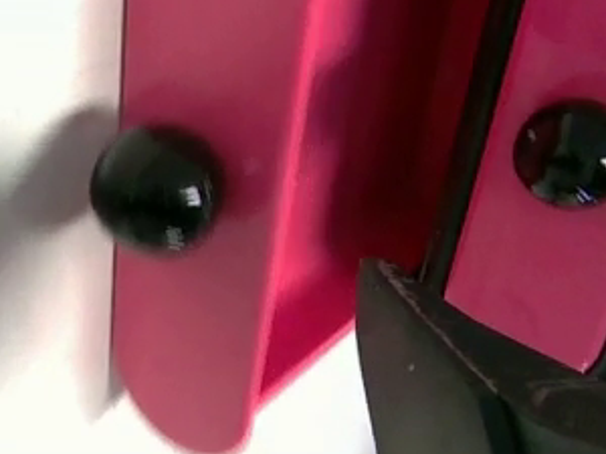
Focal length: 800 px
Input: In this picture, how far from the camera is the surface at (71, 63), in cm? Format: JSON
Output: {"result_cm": 16.7}
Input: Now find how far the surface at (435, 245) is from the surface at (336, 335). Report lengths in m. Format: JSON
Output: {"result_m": 0.045}
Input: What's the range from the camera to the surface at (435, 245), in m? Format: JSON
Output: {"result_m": 0.275}
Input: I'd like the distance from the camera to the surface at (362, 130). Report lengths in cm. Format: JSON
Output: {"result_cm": 29.2}
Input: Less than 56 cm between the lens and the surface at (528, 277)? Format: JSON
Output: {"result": true}
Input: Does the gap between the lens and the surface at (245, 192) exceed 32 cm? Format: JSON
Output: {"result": false}
